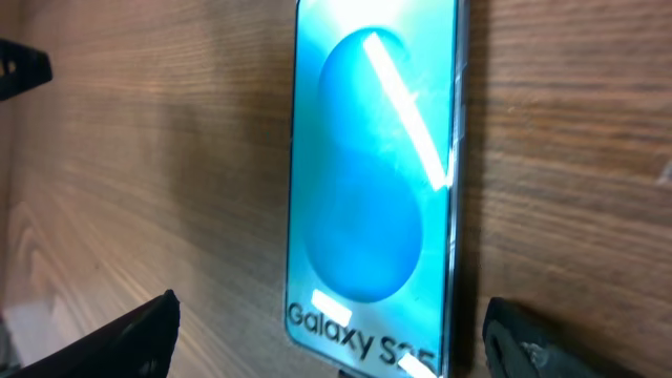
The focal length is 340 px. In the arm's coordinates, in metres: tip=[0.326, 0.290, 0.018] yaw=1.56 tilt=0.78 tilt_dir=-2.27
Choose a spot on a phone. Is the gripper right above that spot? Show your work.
Phone: pixel (381, 68)
Going straight down, the gripper lands at: (371, 296)
Error right in the picture ≈ 0.004 m
Error up in the picture ≈ 0.075 m
Picture right, in the arm's axes = (cos(yaw), sin(yaw)) = (cos(1.56), sin(1.56)) = (0.011, 1.000)
Picture up, in the arm's axes = (-sin(yaw), cos(yaw)) = (-1.000, 0.011)
Move = error right × picture right + error up × picture up = 0.004 × (0.011, 1.000) + 0.075 × (-1.000, 0.011) = (-0.075, 0.005) m
Goal = tip + move = (0.326, 0.290) + (-0.075, 0.005) = (0.251, 0.295) m
Length of the move = √((-0.075)² + 0.005²) = 0.075 m
Lined up (within 0.02 m)? 0.075 ≥ 0.02, so no
